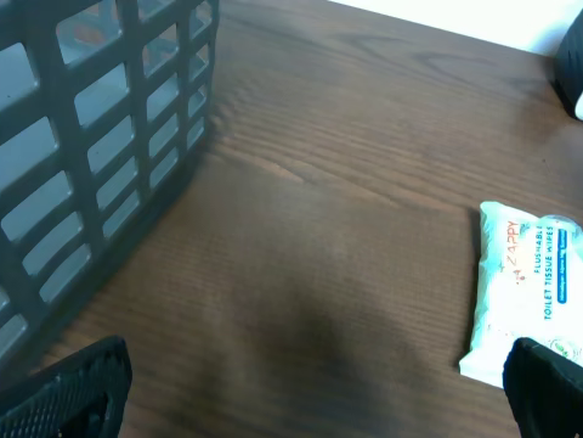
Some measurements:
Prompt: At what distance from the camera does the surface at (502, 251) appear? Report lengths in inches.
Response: 9.3 in

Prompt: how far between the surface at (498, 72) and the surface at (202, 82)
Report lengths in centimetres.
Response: 38.9 cm

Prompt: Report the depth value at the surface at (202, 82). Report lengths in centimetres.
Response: 22.0 cm

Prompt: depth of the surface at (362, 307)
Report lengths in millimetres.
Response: 234 mm

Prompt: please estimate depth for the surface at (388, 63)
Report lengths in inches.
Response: 16.9 in

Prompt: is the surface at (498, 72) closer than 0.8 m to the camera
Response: yes

